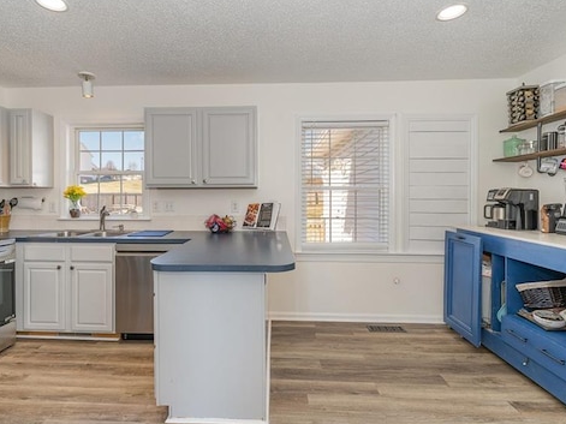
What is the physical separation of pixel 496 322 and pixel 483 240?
0.62 metres

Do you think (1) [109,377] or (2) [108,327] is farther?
(2) [108,327]

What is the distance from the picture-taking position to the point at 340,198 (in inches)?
142

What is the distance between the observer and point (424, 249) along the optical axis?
3.55m

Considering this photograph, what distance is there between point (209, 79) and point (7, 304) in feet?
8.53

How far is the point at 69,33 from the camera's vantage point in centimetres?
223

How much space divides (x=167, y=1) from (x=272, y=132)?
1670 millimetres

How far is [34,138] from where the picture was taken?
3.09 m

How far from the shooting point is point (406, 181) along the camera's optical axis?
3.51 meters

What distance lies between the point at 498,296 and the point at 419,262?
2.63ft

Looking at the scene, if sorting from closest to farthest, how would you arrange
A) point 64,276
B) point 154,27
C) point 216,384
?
point 216,384 < point 154,27 < point 64,276

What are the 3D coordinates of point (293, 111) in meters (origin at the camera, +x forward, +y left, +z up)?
(3.44, -0.10, 1.00)

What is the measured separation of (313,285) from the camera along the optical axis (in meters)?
3.53

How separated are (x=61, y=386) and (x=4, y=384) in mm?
382

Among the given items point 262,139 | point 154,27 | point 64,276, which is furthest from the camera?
point 262,139

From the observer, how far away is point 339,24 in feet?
7.50

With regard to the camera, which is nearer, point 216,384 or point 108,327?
point 216,384

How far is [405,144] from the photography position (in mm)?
3478

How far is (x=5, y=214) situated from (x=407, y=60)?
3910 millimetres

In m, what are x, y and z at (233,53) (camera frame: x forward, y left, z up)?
(2.67, 0.39, 1.25)

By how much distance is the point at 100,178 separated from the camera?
350 cm

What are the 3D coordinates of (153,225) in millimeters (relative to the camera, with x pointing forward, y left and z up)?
(3445, 1324, -131)

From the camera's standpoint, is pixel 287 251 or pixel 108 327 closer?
pixel 287 251
